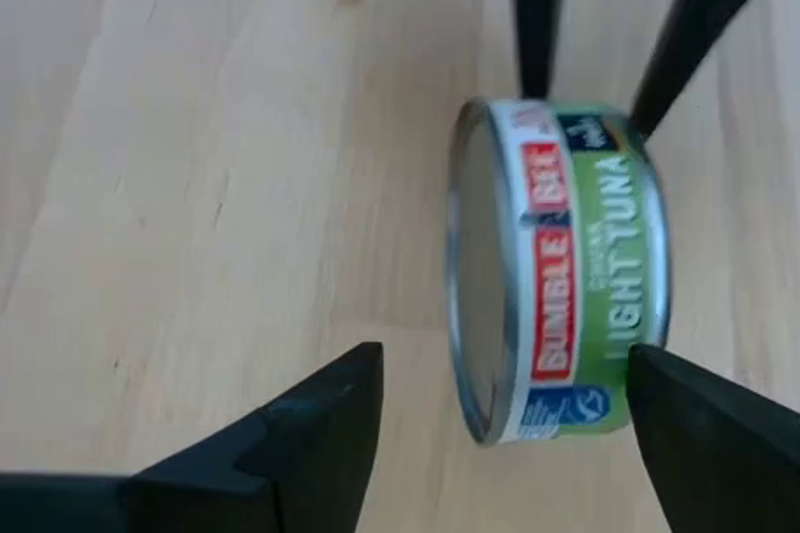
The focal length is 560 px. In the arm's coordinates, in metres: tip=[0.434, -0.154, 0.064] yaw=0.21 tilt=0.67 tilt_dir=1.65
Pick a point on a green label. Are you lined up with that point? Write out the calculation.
Green label: at (609, 252)
Where the gripper would land if lowered vertically: (490, 369)
Gap right in the picture ≈ 0.019 m
Gap up in the picture ≈ 0.018 m
Picture right, in the arm's axes = (cos(yaw), sin(yaw)) = (cos(0.21), sin(0.21)) = (0.978, 0.208)
Picture up, in the arm's axes = (-sin(yaw), cos(yaw)) = (-0.208, 0.978)
Move = gap right * picture right + gap up * picture up = 0.019 * (0.978, 0.208) + 0.018 * (-0.208, 0.978) = (0.015, 0.022) m
Target = tip + move = (0.434, -0.154) + (0.015, 0.022) = (0.449, -0.132) m
Length of the move = sqrt(0.015^2 + 0.022^2) = 0.027 m
Lined up (within 0.02 m)? 0.027 >= 0.02, so no
